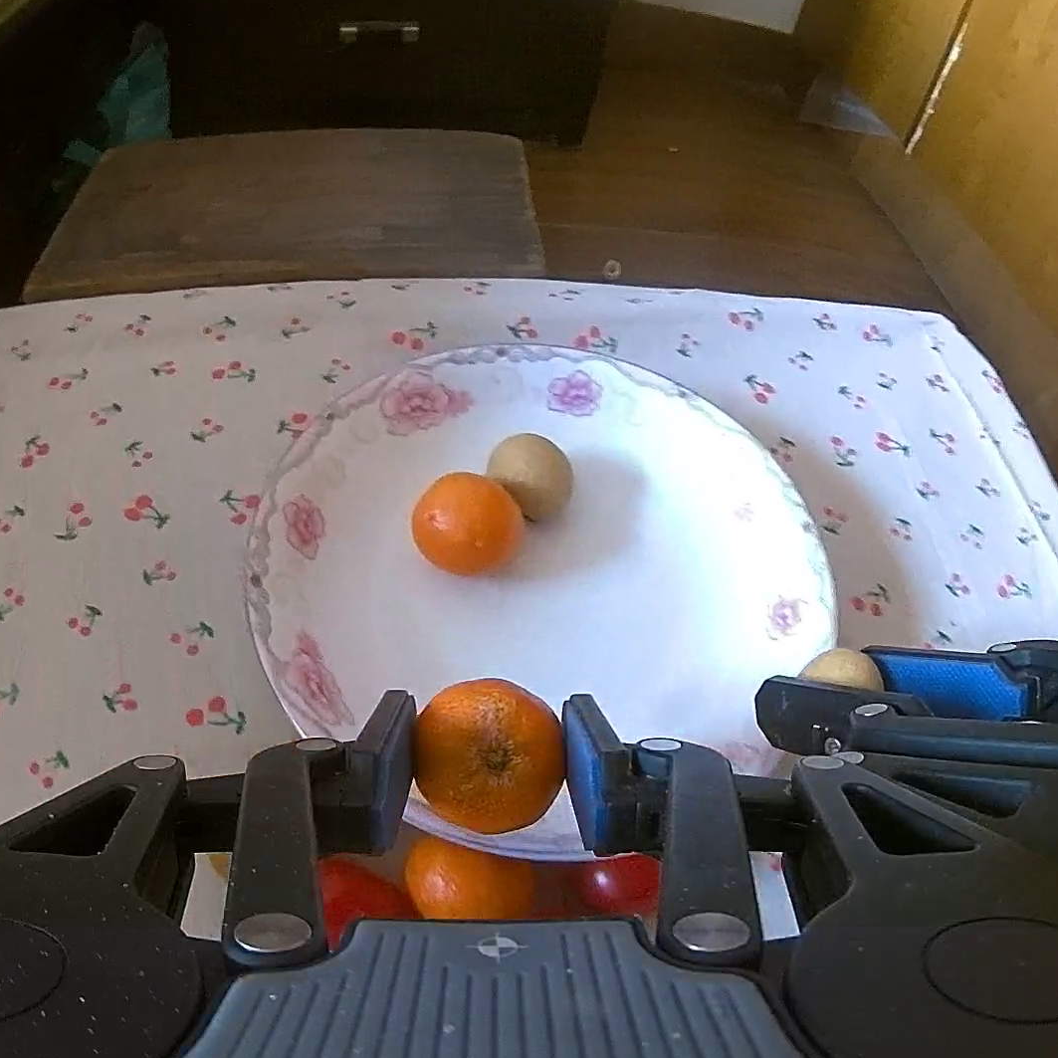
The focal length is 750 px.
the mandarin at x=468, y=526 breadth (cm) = 3
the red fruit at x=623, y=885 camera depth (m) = 0.18
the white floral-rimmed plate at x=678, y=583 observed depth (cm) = 25
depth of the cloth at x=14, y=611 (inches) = 9
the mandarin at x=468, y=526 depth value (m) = 0.23
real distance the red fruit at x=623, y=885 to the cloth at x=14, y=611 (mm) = 218
